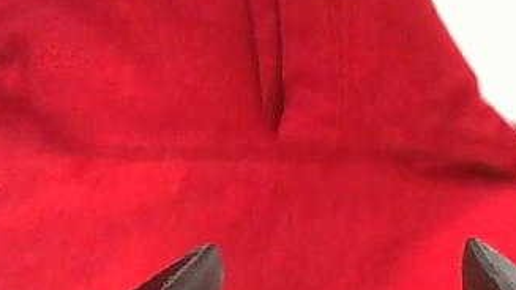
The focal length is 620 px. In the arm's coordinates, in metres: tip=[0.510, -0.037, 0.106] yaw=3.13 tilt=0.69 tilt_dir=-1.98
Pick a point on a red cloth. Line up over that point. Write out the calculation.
Red cloth: at (306, 182)
Going straight down, the gripper lands at: (269, 179)
Error right in the image: about 0.014 m
Error up in the image: about -0.002 m
Image right, in the arm's axes = (cos(yaw), sin(yaw)) = (cos(3.13), sin(3.13)) = (-1.000, 0.012)
Image up, in the arm's axes = (-sin(yaw), cos(yaw)) = (-0.012, -1.000)
Move = error right * image right + error up * image up = 0.014 * (-1.000, 0.012) + (-0.002) * (-0.012, -1.000) = (-0.014, 0.002) m
New position = tip + move = (0.510, -0.037) + (-0.014, 0.002) = (0.496, -0.035) m
Distance to move = sqrt((-0.014)^2 + 0.002^2) = 0.014 m
Lined up already (within 0.02 m)? 0.014 < 0.02, so yes
